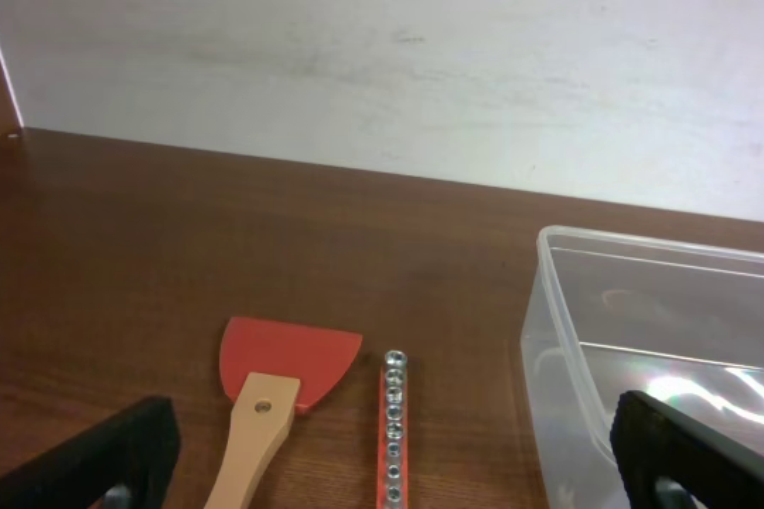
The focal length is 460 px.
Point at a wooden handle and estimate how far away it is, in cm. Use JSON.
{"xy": [263, 407], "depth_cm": 27.7}
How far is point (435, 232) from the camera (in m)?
0.504
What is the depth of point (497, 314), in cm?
39.8
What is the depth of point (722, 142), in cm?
57.0
